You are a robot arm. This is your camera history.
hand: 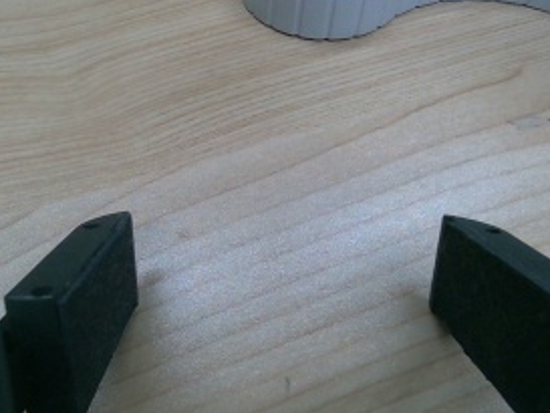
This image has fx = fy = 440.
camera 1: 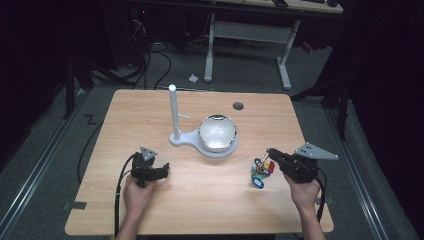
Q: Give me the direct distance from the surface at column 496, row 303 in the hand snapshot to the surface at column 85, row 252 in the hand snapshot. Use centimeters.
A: About 7.9 centimeters.
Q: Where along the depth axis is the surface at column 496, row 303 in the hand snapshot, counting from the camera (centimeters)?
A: Roughly 8.8 centimeters.
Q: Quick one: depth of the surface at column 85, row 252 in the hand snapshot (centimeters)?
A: 7.7 centimeters from the camera.
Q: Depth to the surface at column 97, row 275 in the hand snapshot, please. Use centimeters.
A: The depth is 7.6 centimeters.
